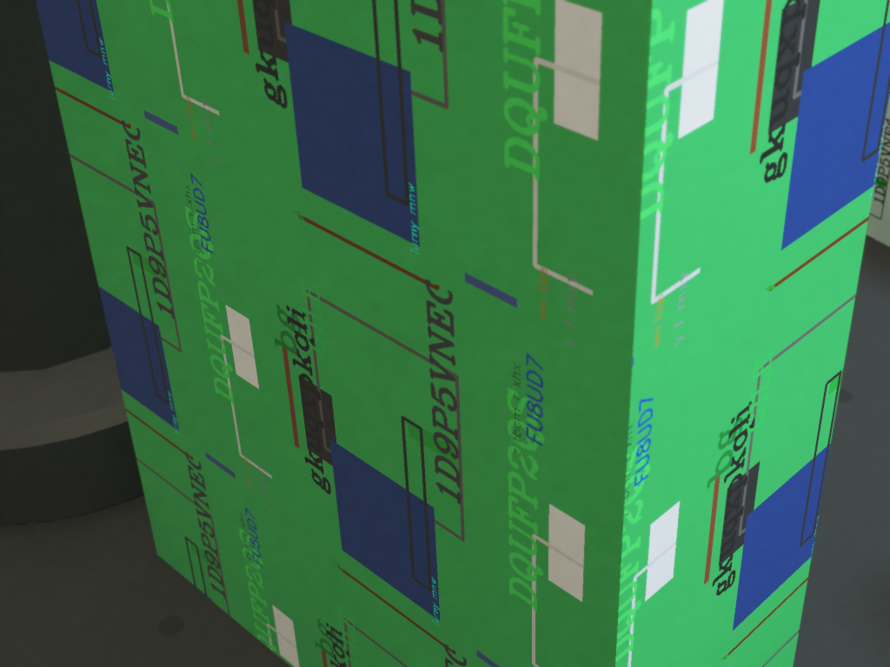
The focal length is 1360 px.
Work out which of the point at (452, 195) and the point at (252, 176) is closer to the camera. The point at (452, 195)
How far does the camera sit from the point at (163, 67)? No need to be exact. Write numbers in words. Two hundred fifty-six millimetres
So how far is the point at (535, 369) from the point at (189, 250)? No need to be exact. Write numbers in words. Ninety-eight millimetres
